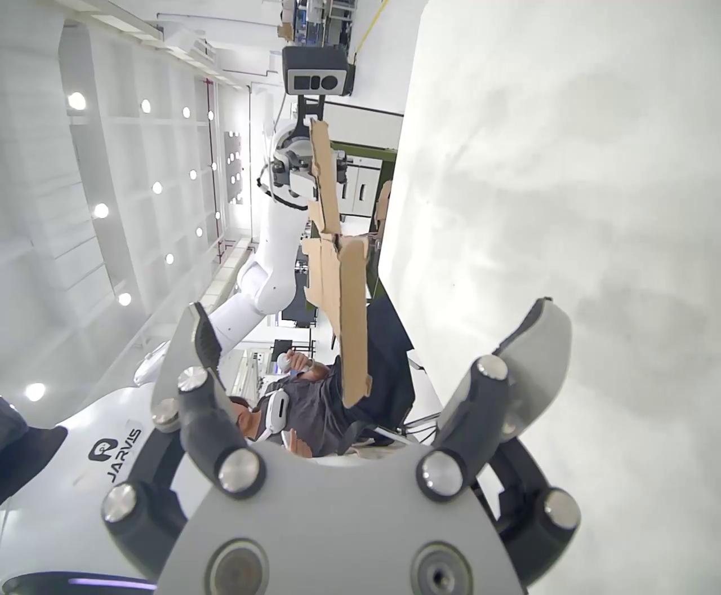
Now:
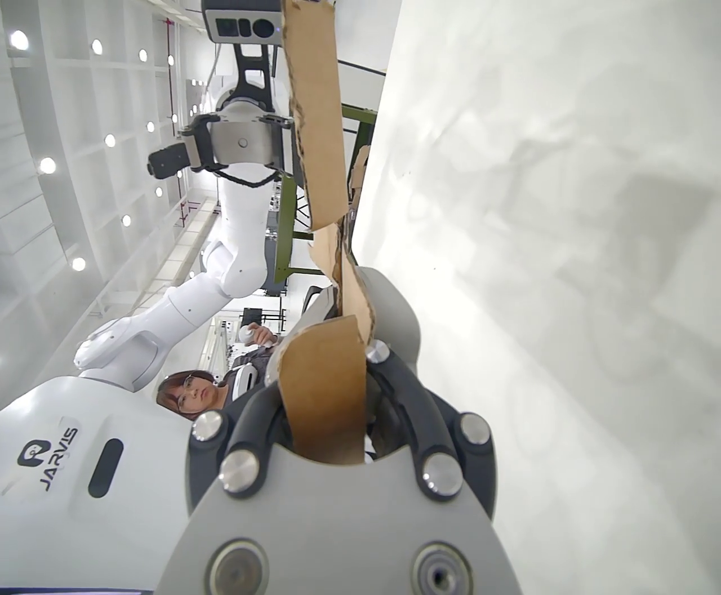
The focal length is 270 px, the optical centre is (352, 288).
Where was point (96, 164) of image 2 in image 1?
[144, 208]
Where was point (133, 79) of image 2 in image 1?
[177, 133]
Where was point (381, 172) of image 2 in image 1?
[401, 203]
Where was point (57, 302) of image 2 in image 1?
[103, 334]
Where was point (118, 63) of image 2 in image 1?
[164, 119]
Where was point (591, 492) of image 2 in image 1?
[598, 468]
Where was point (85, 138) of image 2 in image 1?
[135, 185]
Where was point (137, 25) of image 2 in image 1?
[181, 86]
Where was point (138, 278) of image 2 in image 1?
[178, 311]
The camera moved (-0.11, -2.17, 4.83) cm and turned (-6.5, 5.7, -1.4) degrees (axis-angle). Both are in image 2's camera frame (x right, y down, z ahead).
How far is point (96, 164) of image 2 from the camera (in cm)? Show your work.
In image 1: (144, 208)
Lens distortion: too large to triangulate
Depth by eye ≈ 439.0 cm
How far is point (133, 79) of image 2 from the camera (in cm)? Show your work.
In image 1: (177, 133)
Lens distortion: too large to triangulate
Depth by eye ≈ 491.4 cm
